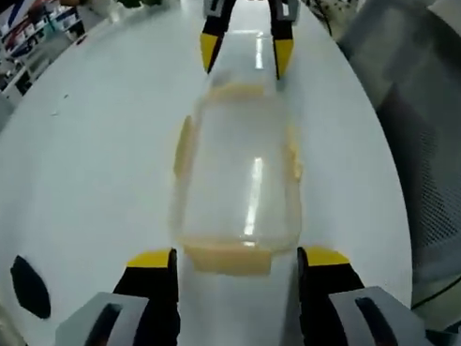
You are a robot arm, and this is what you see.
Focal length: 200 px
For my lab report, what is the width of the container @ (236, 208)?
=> 0.12 m
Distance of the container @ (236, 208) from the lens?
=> 0.17 m
